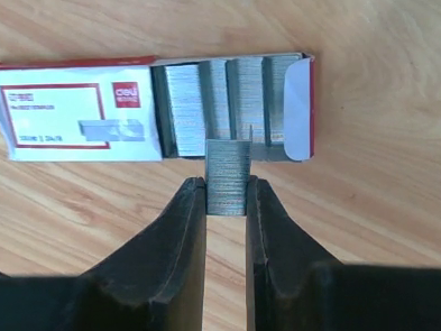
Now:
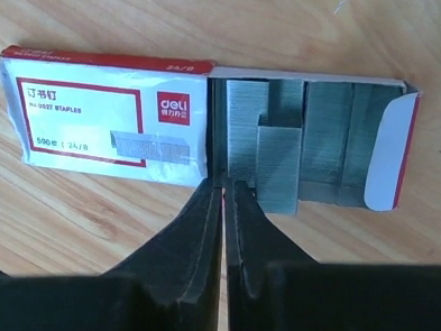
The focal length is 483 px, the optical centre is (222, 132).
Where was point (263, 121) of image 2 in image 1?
[198, 98]
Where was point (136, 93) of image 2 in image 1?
[96, 86]
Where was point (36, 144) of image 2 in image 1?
[19, 141]
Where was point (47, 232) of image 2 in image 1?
[35, 226]
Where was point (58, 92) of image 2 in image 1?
[34, 94]
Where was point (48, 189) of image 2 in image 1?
[33, 185]
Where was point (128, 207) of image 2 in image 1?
[102, 192]
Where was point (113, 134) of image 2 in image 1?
[81, 123]
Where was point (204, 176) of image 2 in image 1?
[158, 150]
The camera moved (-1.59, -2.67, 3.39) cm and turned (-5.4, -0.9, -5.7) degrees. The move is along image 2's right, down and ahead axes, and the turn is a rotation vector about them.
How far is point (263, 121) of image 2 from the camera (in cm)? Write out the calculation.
Same point in image 1: (198, 98)
Lens distortion: small
Without the rotation = (198, 98) rotated by (5.4, 0.9, 5.7) degrees = (211, 50)
Shift in y = 50 − 121 = -71 px
Pixels from centre = 50 − 132 = -82 px
Depth = (focal length × move down − pixels from centre × move ahead) ÷ shift = (483 × (-2.67) − (-82) × 3.39) ÷ (-71) = (-1289.61 − (-277.98)) ÷ (-71) = -1011.63 ÷ (-71) = 14.2 cm
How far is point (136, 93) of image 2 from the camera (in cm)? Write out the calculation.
Same point in image 1: (96, 86)
Lens distortion: small
Without the rotation = (96, 86) rotated by (5.4, 0.9, 5.7) degrees = (110, 28)
Shift in y = 28 − 93 = -65 px
Pixels from centre = 28 − 132 = -104 px
Depth = (focal length × move down − pixels from centre × move ahead) ÷ shift = (483 × (-2.67) − (-104) × 3.39) ÷ (-65) = (-1289.61 − (-352.56)) ÷ (-65) = -937.05 ÷ (-65) = 14.4 cm
